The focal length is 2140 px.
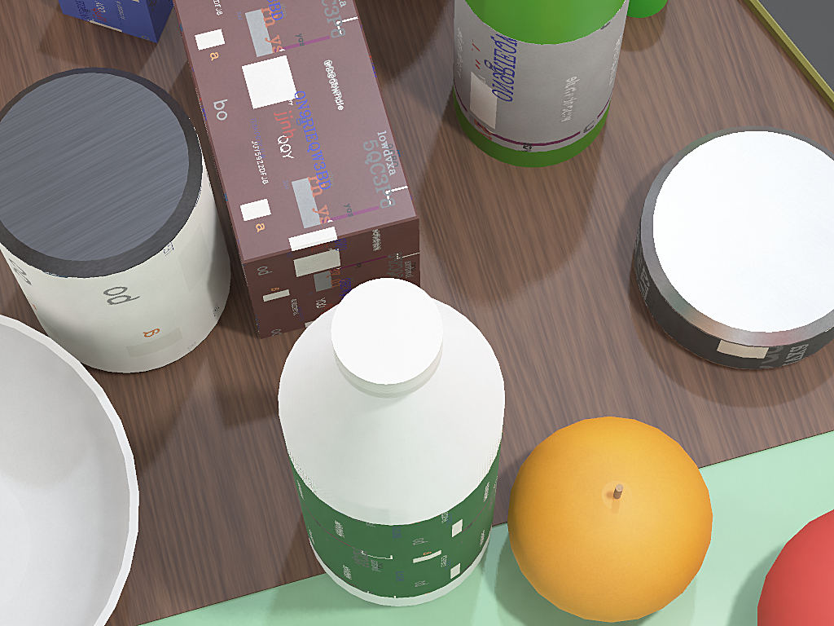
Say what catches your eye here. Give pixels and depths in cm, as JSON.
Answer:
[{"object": "box", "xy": [300, 152], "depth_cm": 72.4}, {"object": "can", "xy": [111, 219], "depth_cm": 68.5}]

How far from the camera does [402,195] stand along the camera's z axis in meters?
0.718

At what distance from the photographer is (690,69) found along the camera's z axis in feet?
2.695

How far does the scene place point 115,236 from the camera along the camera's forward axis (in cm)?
68.3

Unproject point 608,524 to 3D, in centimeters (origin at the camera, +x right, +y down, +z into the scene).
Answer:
(6.3, 6.9, 69.8)

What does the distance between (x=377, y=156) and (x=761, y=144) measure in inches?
5.78

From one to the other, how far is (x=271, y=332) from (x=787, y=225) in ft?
0.625

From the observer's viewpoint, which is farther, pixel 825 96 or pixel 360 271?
pixel 825 96

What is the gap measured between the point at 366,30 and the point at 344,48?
9.3cm

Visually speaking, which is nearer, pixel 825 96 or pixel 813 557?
pixel 813 557

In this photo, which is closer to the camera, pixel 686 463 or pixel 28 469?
pixel 686 463

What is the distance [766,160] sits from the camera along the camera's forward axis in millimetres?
771

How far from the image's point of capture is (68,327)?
739mm

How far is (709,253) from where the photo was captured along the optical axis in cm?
75.9

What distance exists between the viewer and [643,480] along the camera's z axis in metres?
0.703

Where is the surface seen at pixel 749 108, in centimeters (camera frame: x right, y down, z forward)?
(12.7, -7.8, 81.6)

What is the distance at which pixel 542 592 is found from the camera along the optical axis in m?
0.721

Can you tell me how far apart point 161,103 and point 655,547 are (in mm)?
217
